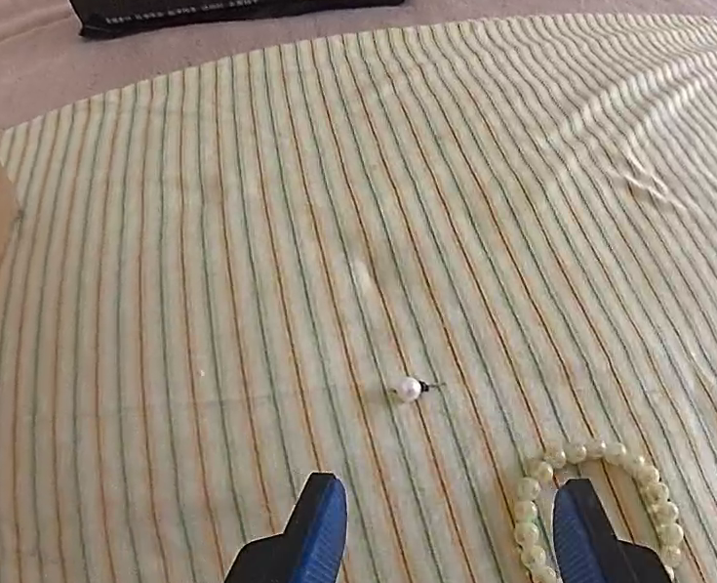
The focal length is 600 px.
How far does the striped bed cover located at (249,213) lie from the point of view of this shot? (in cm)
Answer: ~25.8 cm
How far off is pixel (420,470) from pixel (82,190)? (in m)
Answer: ~0.207 m
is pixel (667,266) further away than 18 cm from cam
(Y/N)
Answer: Y
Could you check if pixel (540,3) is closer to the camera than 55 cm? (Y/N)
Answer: Y
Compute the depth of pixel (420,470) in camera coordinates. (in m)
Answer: ~0.189 m
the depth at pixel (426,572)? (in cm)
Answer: ~16.9 cm
